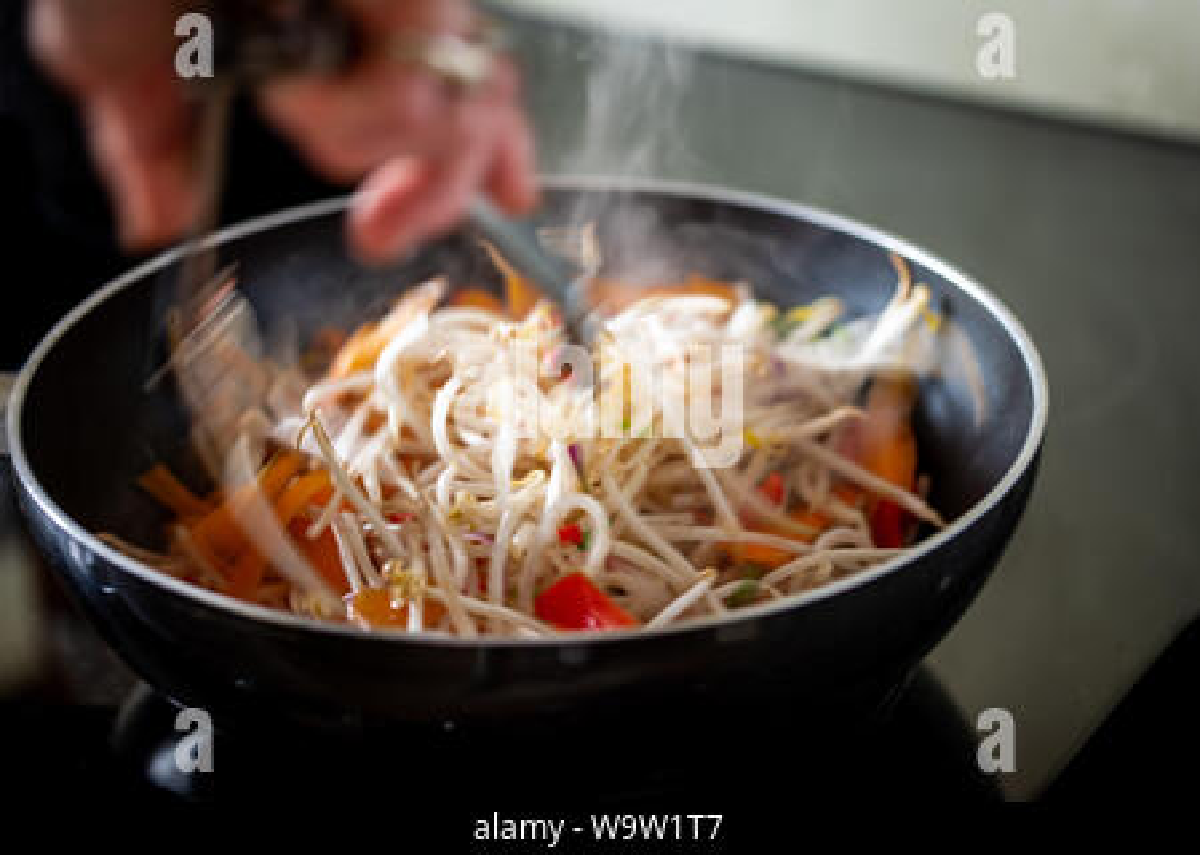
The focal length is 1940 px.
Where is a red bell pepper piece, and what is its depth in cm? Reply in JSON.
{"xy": [581, 607], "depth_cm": 48.4}
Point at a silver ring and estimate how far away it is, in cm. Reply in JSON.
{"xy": [447, 57], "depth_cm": 38.1}
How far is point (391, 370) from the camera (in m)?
0.546
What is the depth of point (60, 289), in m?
0.703
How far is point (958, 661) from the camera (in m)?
0.536
